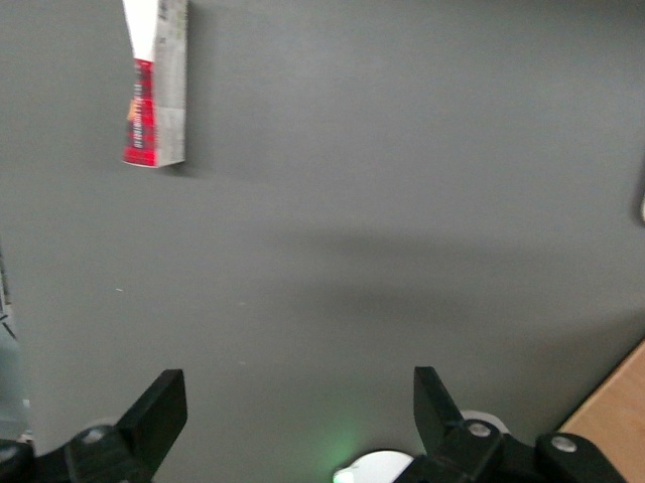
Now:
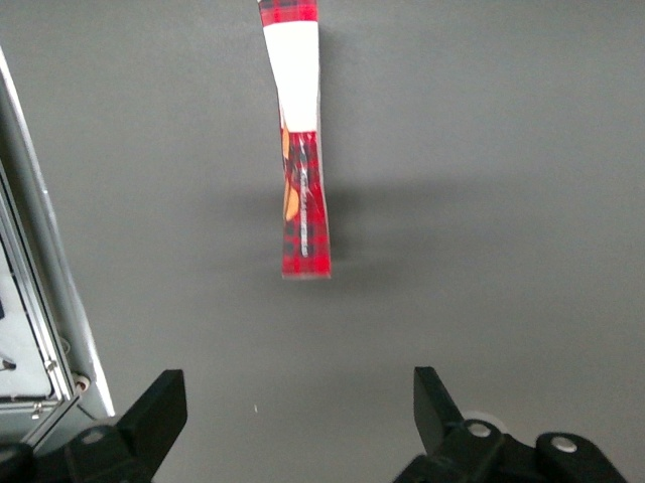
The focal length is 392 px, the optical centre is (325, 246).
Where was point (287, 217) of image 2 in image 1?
[128, 118]
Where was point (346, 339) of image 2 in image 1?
[192, 242]
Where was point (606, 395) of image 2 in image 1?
[388, 324]
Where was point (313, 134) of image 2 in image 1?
[150, 63]
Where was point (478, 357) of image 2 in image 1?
[292, 275]
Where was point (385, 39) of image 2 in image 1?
[236, 16]
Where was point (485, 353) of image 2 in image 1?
[297, 272]
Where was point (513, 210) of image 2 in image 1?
[321, 160]
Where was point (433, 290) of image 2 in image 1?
[260, 213]
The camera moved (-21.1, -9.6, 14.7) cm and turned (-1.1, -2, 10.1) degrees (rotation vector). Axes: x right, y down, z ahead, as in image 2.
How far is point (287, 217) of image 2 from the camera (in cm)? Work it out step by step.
In image 1: (128, 118)
Lens distortion: small
Without the rotation = (128, 118) rotated by (1.1, 2, -10.1) degrees = (124, 147)
Disparity in x = 124 - 287 = -163 px
Pixels from centre = 124 - 325 = -201 px
Depth = (focal length * move right - pixels from centre * move ahead) / disparity = (392 * (-21.1) - (-201) * 14.7) / (-163) = (-8271.2 - (-2954.7)) / (-163) = -5316.5 / (-163) = 32.6 cm
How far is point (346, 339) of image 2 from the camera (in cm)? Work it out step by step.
In image 1: (192, 242)
Lens distortion: small
Without the rotation = (192, 242) rotated by (1.1, 2, -10.1) degrees = (208, 257)
Disparity in x = 208 - 346 = -138 px
Pixels from centre = 208 - 325 = -117 px
Depth = (focal length * move right - pixels from centre * move ahead) / disparity = (392 * (-21.1) - (-117) * 14.7) / (-138) = (-8271.2 - (-1719.9)) / (-138) = -6551.3 / (-138) = 47.5 cm
